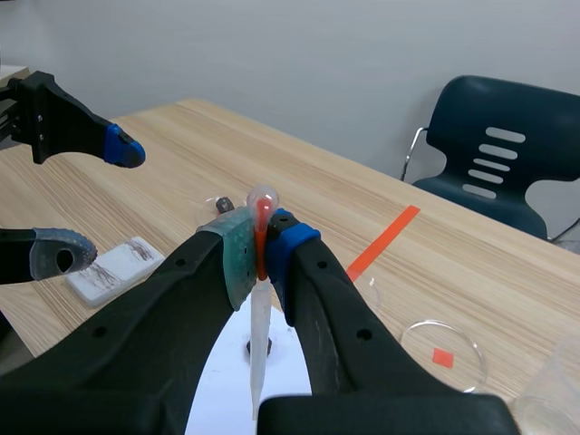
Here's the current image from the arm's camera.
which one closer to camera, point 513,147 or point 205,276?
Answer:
The nearer one is point 205,276.
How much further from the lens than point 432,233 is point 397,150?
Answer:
I'd say 71.0 centimetres.
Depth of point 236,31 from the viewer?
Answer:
About 110.1 centimetres.
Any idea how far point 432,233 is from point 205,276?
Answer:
The distance is about 52.9 centimetres.
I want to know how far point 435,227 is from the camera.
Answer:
About 57.2 centimetres from the camera.
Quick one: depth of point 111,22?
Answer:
Depth: 113.8 centimetres.
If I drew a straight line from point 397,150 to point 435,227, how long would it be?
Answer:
It's about 75.6 centimetres.
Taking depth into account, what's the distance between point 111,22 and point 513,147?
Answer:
Estimated: 133.2 centimetres.
